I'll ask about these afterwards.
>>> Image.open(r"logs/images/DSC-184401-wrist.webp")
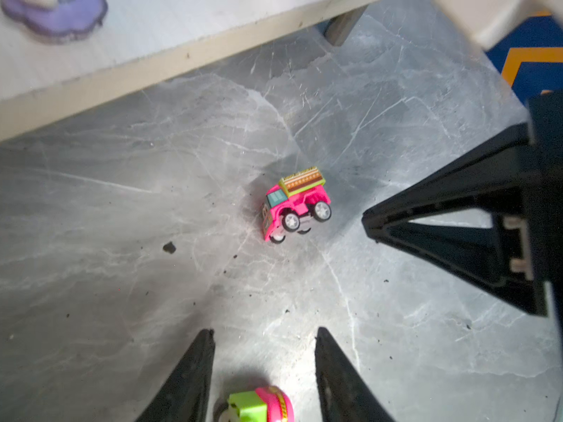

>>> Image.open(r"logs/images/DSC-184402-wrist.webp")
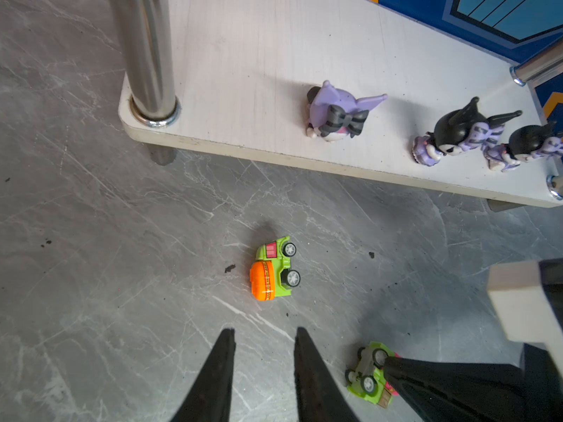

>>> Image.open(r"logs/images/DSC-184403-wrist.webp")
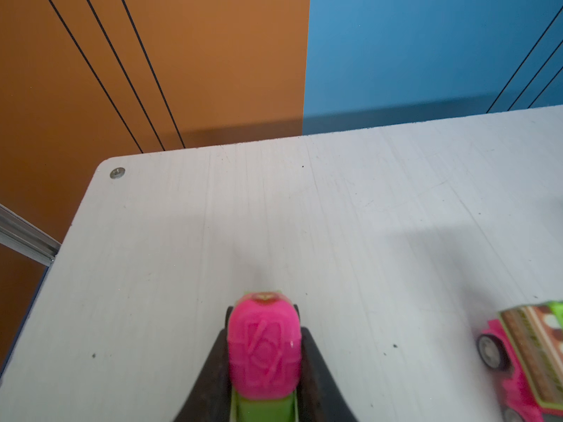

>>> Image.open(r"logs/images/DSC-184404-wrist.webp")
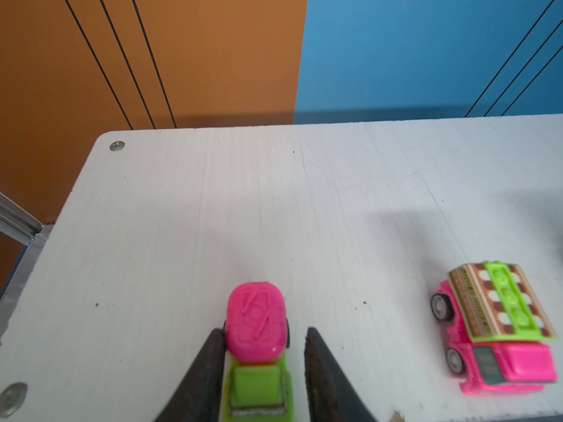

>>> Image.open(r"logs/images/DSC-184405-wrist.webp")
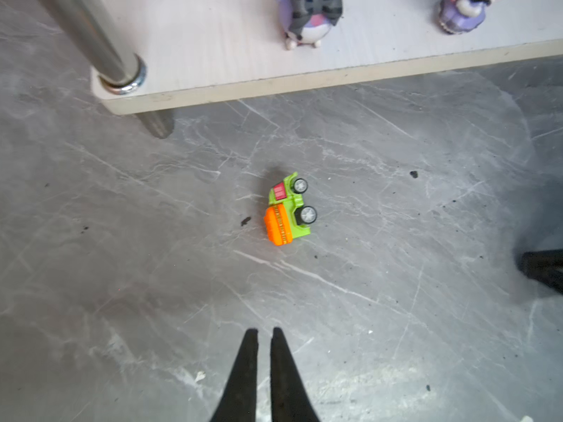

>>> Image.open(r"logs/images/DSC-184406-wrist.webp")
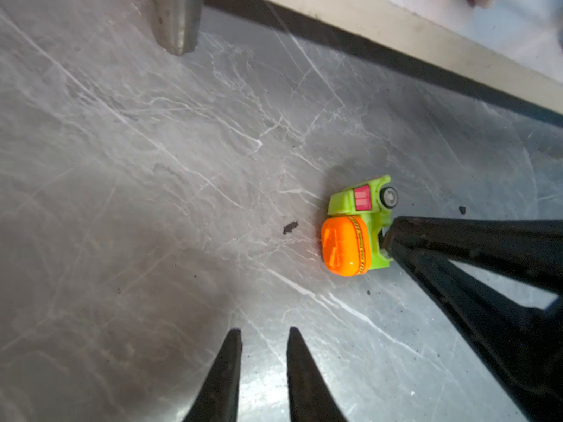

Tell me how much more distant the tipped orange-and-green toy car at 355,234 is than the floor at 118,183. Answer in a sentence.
The tipped orange-and-green toy car at 355,234 is more remote from the camera than the floor at 118,183 by 0.8 in.

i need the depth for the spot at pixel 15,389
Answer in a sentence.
In this image, the depth of the spot at pixel 15,389 is roughly 3.2 in.

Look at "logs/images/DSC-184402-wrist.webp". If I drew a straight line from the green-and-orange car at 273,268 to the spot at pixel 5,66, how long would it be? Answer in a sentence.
A straight line from the green-and-orange car at 273,268 to the spot at pixel 5,66 would be 10.6 in long.

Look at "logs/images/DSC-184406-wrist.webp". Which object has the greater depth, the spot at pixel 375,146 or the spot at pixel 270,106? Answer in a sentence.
Of the spot at pixel 375,146 and the spot at pixel 270,106, the one farther from the camera is the spot at pixel 375,146.

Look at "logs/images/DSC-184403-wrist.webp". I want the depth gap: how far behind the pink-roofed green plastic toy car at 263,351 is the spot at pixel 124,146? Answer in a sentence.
Depth-wise, the spot at pixel 124,146 exceeds the pink-roofed green plastic toy car at 263,351 by 11.8 in.

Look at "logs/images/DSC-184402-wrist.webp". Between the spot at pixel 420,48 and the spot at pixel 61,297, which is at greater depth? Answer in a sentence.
In terms of distance to the camera, between the spot at pixel 420,48 and the spot at pixel 61,297 the larger belongs to the spot at pixel 420,48.

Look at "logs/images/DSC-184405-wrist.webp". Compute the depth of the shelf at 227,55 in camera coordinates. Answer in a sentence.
Looking through the camera, the shelf at 227,55 is about 6.2 in away.

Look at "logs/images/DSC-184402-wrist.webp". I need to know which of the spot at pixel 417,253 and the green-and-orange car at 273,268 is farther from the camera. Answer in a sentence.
Given the spot at pixel 417,253 and the green-and-orange car at 273,268, the farther one from the lens is the spot at pixel 417,253.

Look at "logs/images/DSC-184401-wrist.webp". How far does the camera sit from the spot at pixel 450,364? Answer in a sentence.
The spot at pixel 450,364 is at a depth of 8.0 in.

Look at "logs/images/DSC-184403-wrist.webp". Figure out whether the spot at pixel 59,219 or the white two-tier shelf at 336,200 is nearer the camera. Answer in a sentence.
Of the white two-tier shelf at 336,200 and the spot at pixel 59,219, the one in front from the camera's view is the white two-tier shelf at 336,200.

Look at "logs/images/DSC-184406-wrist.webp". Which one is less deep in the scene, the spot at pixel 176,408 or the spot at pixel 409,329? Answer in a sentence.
The nearer to the camera, of the spot at pixel 176,408 and the spot at pixel 409,329, is the spot at pixel 176,408.

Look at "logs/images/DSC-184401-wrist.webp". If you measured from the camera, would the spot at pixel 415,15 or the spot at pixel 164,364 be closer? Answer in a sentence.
In the depth comparison of the spot at pixel 415,15 and the spot at pixel 164,364, the closer one is the spot at pixel 164,364.

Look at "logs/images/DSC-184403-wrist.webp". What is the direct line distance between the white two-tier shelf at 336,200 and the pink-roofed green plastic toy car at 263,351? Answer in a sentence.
Going straight from the white two-tier shelf at 336,200 to the pink-roofed green plastic toy car at 263,351 covers 4.3 in.

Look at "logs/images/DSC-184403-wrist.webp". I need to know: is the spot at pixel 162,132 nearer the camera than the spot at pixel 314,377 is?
No.

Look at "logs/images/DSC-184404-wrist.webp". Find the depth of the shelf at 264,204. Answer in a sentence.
The z-distance from the camera to the shelf at 264,204 is 6.6 in.

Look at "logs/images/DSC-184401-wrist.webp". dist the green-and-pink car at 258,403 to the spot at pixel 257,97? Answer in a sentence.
In the real scene, the green-and-pink car at 258,403 and the spot at pixel 257,97 are separated by 7.5 in, point to point.

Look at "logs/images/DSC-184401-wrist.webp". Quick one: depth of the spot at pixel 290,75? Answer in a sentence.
The z-distance from the camera to the spot at pixel 290,75 is 8.3 in.

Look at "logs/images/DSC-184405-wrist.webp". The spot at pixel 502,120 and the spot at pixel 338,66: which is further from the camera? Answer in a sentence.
Checking the spot at pixel 502,120 against the spot at pixel 338,66, the farther from the camera turns out to be the spot at pixel 502,120.

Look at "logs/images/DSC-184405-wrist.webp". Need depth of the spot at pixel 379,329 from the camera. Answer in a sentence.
From where the picture was taken, the spot at pixel 379,329 is about 7.8 in away.

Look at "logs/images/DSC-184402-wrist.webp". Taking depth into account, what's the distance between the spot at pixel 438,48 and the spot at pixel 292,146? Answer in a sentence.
The actual distance between the spot at pixel 438,48 and the spot at pixel 292,146 is close to 10.2 in.

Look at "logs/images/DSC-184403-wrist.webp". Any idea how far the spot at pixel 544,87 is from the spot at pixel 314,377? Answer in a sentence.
The straight-line distance between the spot at pixel 544,87 and the spot at pixel 314,377 is 23.0 in.

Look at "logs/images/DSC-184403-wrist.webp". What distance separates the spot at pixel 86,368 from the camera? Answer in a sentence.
The depth at the spot at pixel 86,368 is 4.4 in.

